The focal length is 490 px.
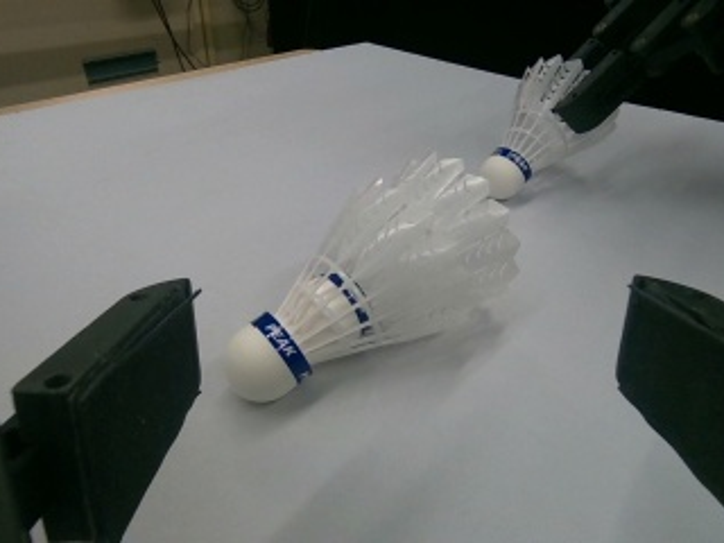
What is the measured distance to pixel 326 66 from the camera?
1.704ft

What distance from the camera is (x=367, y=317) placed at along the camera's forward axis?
161mm

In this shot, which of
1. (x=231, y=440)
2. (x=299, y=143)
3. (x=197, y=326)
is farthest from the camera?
(x=299, y=143)

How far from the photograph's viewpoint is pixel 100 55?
1.331 m

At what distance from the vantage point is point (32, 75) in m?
1.239

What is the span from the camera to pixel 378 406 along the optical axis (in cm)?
16.7

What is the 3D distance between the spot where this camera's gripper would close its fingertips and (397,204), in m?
0.064

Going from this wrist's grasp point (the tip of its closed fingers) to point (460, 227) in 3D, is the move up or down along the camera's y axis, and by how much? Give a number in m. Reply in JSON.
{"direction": "up", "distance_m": 0.022}

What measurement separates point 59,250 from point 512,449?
0.220 metres

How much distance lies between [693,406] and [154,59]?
1.657m

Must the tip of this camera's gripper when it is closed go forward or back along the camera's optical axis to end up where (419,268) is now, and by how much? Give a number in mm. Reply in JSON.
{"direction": "forward", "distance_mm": 48}

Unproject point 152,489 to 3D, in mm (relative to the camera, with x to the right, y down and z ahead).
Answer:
(-60, 63, 140)

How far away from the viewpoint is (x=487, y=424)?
0.162 metres

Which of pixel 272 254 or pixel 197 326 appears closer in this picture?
pixel 197 326

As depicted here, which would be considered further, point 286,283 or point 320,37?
point 320,37

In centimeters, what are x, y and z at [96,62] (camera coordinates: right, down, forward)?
(-73.2, -57.6, 133.0)

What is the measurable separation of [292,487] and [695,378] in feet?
0.355

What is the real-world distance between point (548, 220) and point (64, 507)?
0.259m

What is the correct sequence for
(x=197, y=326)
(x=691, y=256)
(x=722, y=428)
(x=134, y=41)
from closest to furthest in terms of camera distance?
(x=722, y=428) → (x=197, y=326) → (x=691, y=256) → (x=134, y=41)

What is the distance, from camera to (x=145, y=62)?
142.9 cm

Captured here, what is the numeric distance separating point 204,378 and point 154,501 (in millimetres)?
46

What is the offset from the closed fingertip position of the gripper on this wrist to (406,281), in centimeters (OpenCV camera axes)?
(0.6, -0.4, 4.7)

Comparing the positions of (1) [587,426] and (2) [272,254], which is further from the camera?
(2) [272,254]

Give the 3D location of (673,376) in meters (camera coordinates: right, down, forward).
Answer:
(0.050, 0.017, 0.079)

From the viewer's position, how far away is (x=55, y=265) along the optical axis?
224mm

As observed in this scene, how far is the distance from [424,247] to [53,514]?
12.3 centimetres

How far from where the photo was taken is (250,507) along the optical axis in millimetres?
137
